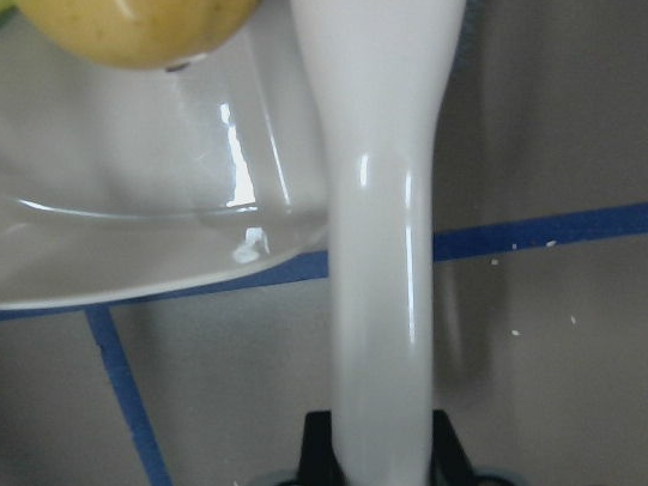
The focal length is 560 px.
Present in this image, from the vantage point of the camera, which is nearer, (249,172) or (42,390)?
(249,172)

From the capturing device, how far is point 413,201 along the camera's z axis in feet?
0.400

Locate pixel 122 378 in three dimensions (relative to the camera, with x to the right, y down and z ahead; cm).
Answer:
(-7.7, 5.2, 21.3)

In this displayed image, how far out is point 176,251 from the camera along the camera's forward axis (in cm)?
18.3

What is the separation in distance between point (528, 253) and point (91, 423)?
0.583ft

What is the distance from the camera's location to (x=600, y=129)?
16.0cm

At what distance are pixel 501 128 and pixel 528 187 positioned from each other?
0.020 meters

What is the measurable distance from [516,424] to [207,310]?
0.118 meters

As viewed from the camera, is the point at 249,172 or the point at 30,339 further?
the point at 30,339

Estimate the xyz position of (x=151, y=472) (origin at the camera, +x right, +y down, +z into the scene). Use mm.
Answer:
(-70, 94, 228)

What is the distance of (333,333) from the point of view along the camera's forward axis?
5.06 inches

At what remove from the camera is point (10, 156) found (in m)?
0.184

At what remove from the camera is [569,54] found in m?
0.154

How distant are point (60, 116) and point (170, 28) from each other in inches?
2.61

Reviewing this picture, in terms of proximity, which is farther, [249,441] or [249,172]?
[249,441]

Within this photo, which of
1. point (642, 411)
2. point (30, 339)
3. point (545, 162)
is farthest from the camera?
point (30, 339)

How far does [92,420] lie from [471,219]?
16.6 centimetres

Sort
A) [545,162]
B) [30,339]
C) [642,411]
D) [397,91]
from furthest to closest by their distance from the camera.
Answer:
[30,339], [642,411], [545,162], [397,91]

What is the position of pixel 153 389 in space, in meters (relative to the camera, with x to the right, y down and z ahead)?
(-0.065, 0.056, 0.213)

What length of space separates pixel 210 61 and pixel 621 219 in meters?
0.133

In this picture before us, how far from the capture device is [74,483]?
0.770 feet

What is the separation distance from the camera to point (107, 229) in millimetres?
186

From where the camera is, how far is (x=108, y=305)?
0.663ft
